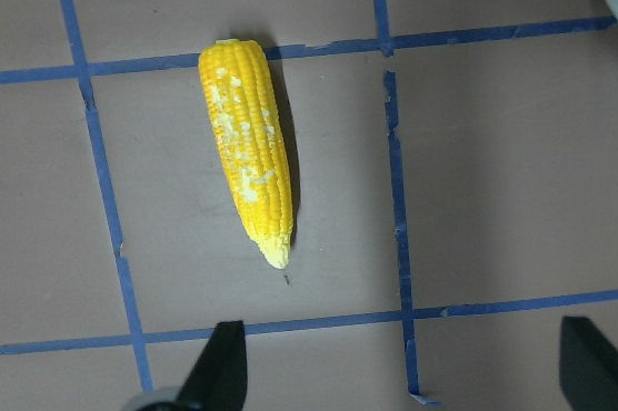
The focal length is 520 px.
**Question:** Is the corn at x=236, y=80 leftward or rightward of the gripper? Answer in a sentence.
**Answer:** Relative to the gripper, the corn is on the left.

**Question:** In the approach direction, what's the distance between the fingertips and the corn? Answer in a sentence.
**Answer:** The corn lies ahead of the gripper tips, along the gripper axis, by 21 cm.

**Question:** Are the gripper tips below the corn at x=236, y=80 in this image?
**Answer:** Yes.

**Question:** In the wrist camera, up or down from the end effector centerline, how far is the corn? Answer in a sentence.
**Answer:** Aligning the fingers with the corn, as seen in the wrist camera, takes a vertical move of 8 cm up.

